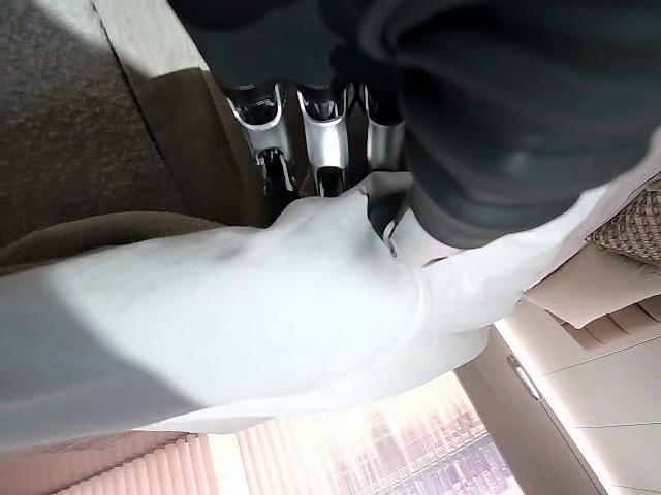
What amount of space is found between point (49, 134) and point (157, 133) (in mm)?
49

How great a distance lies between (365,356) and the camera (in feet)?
0.416

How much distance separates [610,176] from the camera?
56 mm

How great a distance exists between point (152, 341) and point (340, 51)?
95mm

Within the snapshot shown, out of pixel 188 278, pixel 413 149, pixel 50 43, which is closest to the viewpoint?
pixel 413 149

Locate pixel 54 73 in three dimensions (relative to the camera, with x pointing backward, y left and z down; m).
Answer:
(-0.150, 0.132, -0.090)

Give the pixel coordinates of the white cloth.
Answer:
[259, 299]

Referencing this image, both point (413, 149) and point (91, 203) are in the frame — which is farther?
point (91, 203)

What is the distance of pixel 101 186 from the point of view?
0.183 meters

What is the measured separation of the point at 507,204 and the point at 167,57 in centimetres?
18.8

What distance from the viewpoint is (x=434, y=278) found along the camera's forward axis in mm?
137

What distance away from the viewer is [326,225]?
4.27 inches

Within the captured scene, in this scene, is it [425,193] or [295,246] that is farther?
[295,246]

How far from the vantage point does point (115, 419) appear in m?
0.106

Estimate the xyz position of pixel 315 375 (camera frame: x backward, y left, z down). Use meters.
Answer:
(-0.122, 0.008, 0.042)

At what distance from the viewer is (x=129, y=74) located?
0.539 feet

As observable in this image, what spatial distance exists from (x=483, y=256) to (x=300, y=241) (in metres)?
0.083

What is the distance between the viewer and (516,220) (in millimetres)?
68
